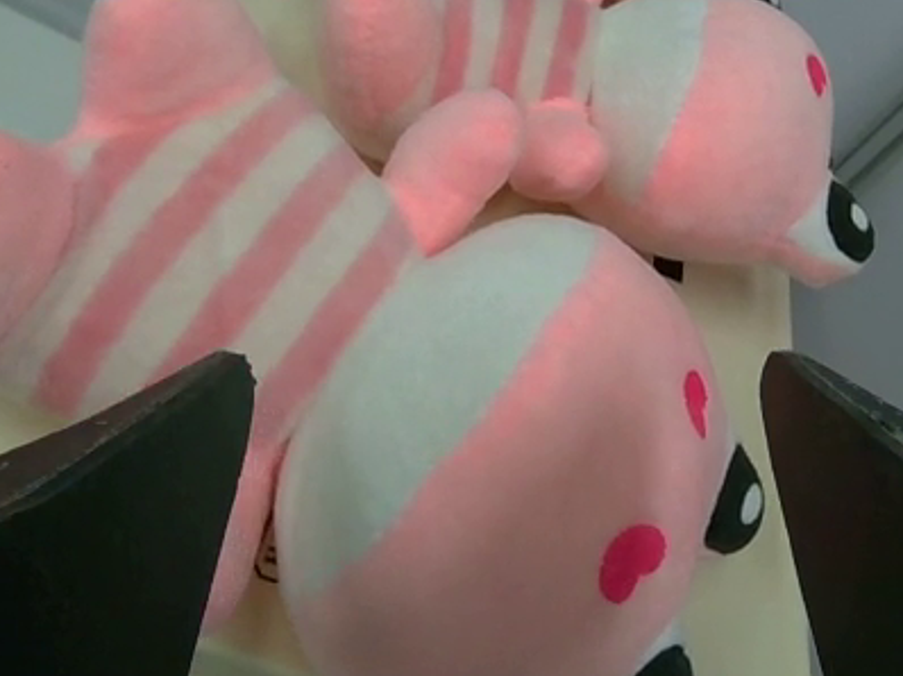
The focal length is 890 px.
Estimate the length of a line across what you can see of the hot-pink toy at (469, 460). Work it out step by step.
Real size ≈ 17.2 cm
Endpoints: (79, 118), (686, 651)
Size in pixels = √((686 − 79)² + (651 − 118)²) = 808 px
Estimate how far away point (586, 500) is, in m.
0.165
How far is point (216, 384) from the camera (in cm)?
13.0
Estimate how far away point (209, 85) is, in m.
0.185
